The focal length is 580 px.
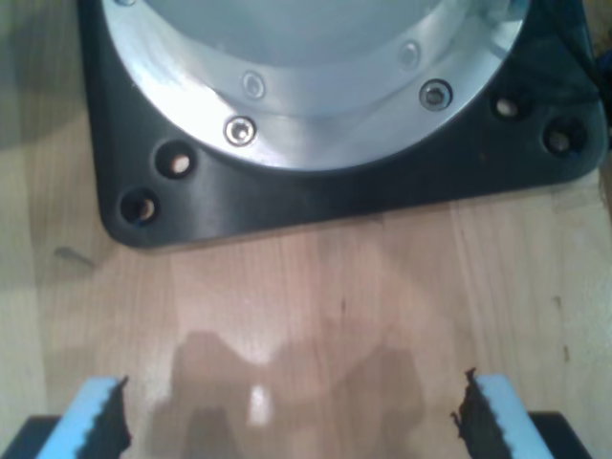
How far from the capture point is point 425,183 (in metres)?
0.161

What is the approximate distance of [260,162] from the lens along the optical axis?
0.157 meters

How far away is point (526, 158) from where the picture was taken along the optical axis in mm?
162

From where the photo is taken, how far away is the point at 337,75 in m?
0.109

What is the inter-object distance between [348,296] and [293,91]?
0.072 m

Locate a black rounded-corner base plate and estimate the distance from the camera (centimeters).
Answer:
(316, 191), 15.6 centimeters

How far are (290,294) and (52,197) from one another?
3.14 inches

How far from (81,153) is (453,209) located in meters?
0.114

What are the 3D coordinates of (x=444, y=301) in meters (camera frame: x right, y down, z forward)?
(0.039, 0.019, 0.166)

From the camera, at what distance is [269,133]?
0.154 meters

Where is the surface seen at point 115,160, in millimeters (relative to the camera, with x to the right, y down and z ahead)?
(-57, -22, 175)

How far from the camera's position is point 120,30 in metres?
0.165

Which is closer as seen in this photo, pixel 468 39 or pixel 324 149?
pixel 468 39

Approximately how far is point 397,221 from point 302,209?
0.028 meters

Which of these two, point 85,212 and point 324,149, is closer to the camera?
point 324,149

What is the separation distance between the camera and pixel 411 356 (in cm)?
16.5

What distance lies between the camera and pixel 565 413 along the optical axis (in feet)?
0.524
